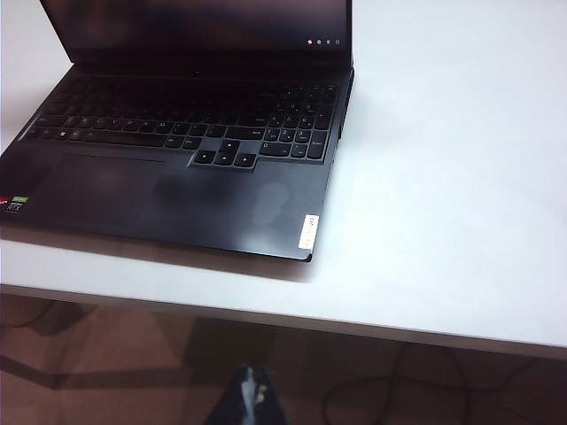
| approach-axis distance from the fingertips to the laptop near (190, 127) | 34cm |
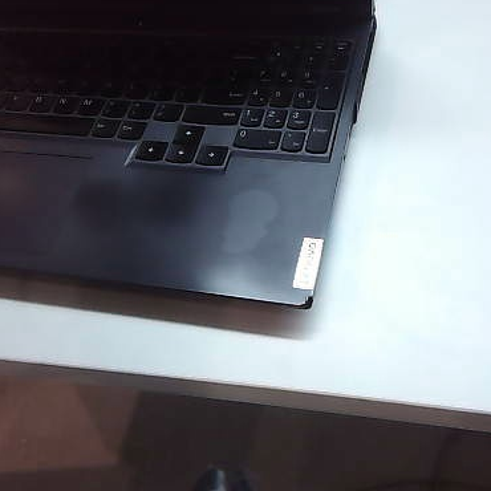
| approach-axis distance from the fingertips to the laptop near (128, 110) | 34cm |
